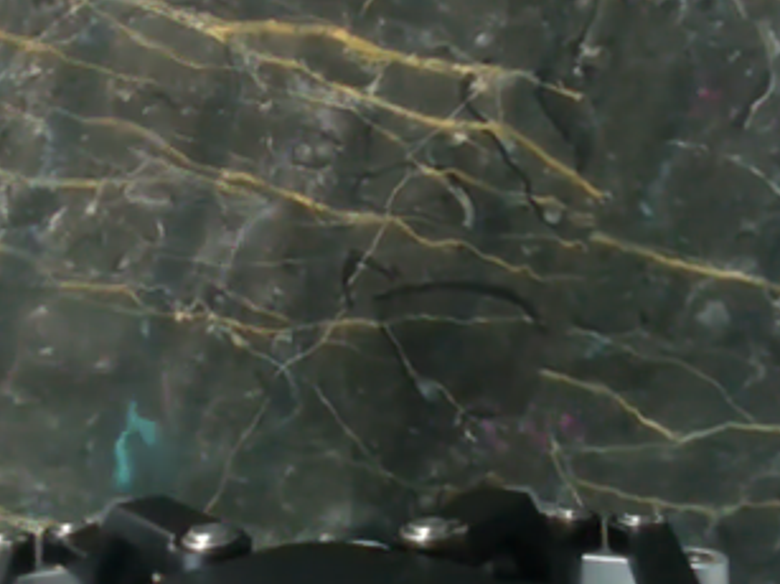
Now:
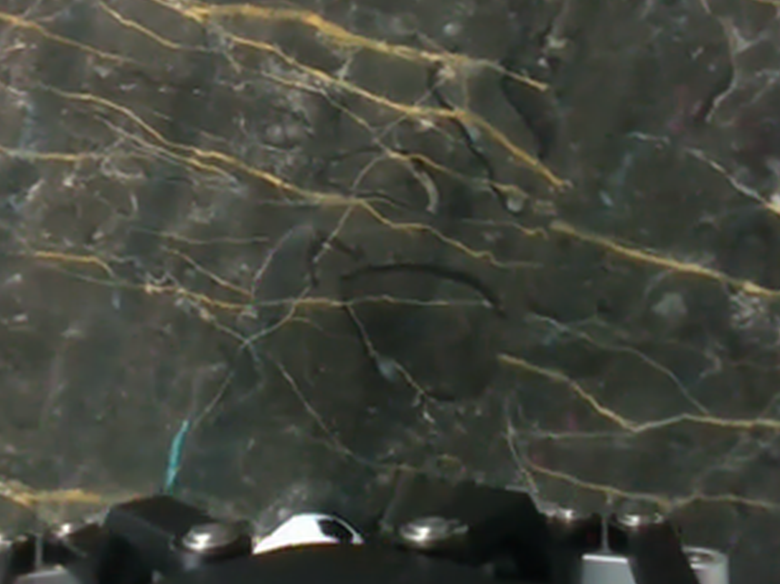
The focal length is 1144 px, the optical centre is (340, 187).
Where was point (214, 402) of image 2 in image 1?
[250, 429]
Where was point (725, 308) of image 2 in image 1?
[768, 314]
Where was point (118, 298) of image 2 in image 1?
[147, 327]
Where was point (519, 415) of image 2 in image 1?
[563, 430]
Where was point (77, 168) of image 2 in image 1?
[99, 195]
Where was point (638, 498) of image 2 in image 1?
[685, 509]
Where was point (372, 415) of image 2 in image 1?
[413, 436]
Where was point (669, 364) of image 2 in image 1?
[713, 373]
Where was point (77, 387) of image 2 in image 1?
[109, 422]
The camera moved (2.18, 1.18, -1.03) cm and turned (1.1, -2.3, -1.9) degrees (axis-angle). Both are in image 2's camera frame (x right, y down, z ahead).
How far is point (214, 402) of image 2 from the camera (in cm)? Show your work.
Match in image 1: (250, 429)
Lens distortion: small
With the camera's turn undone = (250, 429) rotated by (-1.1, 2.3, 1.9) degrees = (287, 449)
Disparity in x = 287 - 214 = 73 px
Pixels from centre = 287 - 340 = -53 px
Depth = (focal length * move right - pixels from centre * move ahead) / disparity = (1144 * 2.18 - (-53) * (-1.03)) / 73 = (2493.92 - 54.59) / 73 = 2439.33 / 73 = 33.4 cm
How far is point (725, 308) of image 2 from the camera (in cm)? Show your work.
Match in image 1: (768, 314)
Lens distortion: small
With the camera's turn undone = (768, 314) rotated by (-1.1, 2.3, 1.9) degrees = (817, 354)
Disparity in x = 817 - 725 = 92 px
Pixels from centre = 817 - 340 = 477 px
Depth = (focal length * move right - pixels from centre * move ahead) / disparity = (1144 * 2.18 - 477 * (-1.03)) / 92 = (2493.92 - (-491.31)) / 92 = 2985.23 / 92 = 32.4 cm
